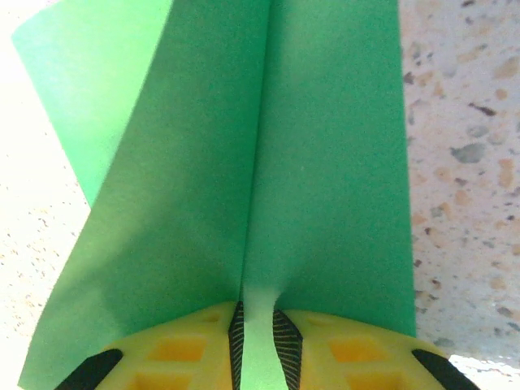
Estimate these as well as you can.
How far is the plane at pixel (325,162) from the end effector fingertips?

52 millimetres.

